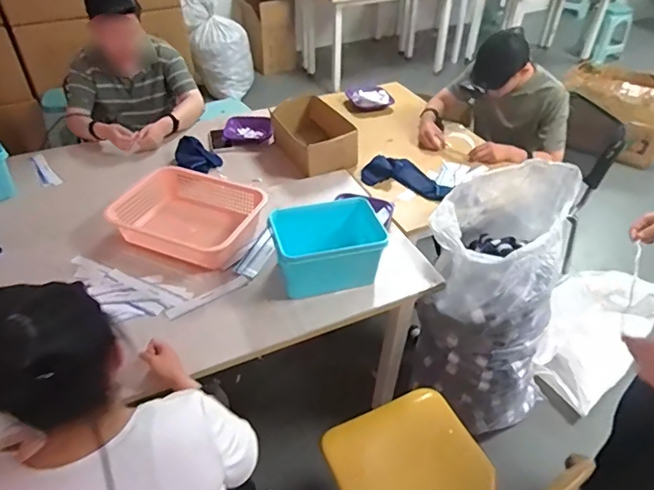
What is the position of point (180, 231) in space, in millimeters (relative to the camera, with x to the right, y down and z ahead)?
(-420, -40, 1392)

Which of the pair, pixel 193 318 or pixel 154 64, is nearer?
pixel 193 318

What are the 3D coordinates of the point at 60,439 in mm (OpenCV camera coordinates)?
(-394, 287, 716)

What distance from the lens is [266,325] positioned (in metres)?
1.161

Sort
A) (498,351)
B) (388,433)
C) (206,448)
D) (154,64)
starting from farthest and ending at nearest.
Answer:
(154,64), (498,351), (388,433), (206,448)

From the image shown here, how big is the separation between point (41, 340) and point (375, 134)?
5.324ft

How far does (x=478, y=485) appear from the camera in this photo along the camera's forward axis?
1.183m

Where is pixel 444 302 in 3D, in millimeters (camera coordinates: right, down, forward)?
(356, 173, 1464)

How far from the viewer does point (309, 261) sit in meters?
1.168

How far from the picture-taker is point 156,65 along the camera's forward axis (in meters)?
1.940

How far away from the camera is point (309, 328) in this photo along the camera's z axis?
116.9 cm

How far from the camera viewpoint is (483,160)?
180.3cm

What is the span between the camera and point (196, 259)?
1290 mm

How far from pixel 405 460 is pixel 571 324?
127.3cm

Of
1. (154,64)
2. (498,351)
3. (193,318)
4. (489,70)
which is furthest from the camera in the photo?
(154,64)

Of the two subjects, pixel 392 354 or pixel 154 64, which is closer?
pixel 392 354

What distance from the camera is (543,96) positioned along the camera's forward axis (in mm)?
1858

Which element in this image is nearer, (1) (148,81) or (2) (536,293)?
(2) (536,293)

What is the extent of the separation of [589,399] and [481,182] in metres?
1.091

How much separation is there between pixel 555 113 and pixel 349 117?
0.835 metres

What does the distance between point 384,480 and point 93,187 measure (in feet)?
4.326

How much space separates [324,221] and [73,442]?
0.764 metres

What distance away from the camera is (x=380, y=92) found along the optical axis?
84.89 inches
